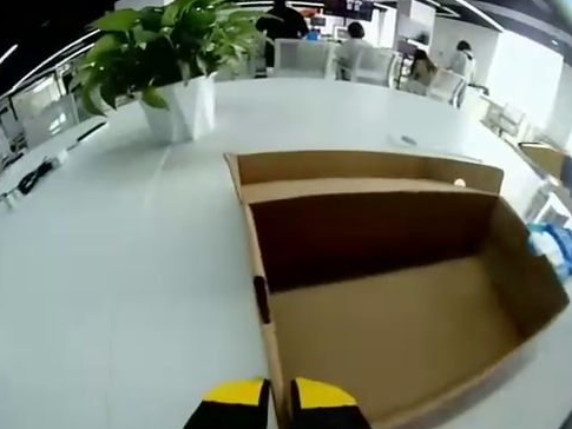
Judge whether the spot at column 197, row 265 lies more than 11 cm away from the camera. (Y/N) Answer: Y
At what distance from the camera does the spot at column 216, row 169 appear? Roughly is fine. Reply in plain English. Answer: I'd say 37 cm.
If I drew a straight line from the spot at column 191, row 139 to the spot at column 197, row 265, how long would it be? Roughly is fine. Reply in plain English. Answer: About 32 cm, straight-line.
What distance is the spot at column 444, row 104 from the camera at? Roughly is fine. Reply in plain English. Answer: Looks like 94 cm.
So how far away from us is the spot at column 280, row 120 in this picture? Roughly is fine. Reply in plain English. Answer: Close to 52 cm.
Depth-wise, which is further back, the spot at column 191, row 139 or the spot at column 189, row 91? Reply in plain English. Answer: The spot at column 191, row 139 sits farther back.
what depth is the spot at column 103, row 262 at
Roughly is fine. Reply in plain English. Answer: It's roughly 24 cm from the lens.
